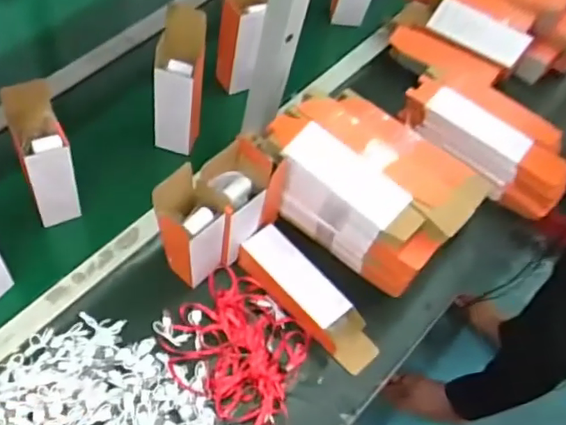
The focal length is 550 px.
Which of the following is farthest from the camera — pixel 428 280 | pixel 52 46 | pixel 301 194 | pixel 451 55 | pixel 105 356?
pixel 52 46

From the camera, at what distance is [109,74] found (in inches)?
40.72

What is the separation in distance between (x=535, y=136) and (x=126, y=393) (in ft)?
2.630

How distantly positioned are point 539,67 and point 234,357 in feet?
2.896

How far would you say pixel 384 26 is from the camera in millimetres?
1239

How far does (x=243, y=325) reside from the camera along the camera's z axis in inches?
31.88

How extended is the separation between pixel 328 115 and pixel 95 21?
780 millimetres

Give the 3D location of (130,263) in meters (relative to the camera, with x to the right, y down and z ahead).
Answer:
(-0.239, 0.079, 0.840)

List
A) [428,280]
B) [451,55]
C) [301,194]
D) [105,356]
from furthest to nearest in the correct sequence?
[451,55], [428,280], [301,194], [105,356]

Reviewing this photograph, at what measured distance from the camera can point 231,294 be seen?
0.860 metres

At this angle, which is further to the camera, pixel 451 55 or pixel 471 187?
pixel 451 55

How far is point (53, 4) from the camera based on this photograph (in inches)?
49.55

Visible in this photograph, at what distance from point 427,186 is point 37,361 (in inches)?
25.12

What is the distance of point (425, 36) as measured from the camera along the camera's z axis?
3.862 feet

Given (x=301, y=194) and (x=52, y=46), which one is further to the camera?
(x=52, y=46)

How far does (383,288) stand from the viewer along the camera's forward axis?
89.9 cm

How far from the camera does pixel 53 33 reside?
128.7 cm

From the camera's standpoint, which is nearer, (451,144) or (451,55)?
(451,144)

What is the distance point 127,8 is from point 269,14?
67.5 centimetres

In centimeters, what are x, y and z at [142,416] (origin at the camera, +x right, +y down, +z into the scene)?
(-18.9, 27.5, 70.8)

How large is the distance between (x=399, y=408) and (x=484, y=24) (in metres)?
1.109

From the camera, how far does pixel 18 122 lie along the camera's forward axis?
73.2 cm

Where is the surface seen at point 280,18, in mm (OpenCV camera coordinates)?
(-8, -261, 790)
